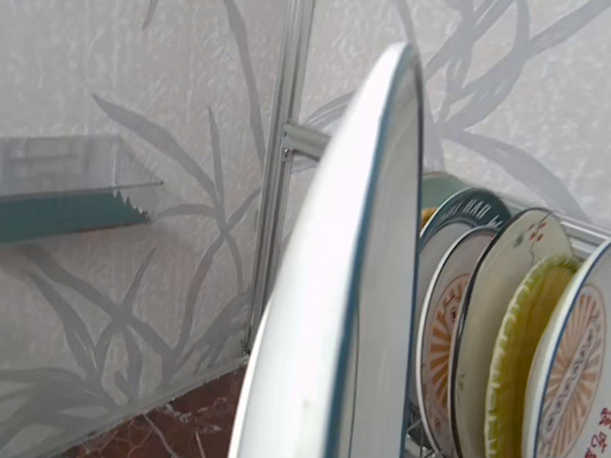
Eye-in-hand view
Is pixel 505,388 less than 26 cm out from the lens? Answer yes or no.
no
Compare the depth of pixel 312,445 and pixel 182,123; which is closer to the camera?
pixel 312,445
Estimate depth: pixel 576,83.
approximately 60.1 cm
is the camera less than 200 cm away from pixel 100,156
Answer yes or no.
yes
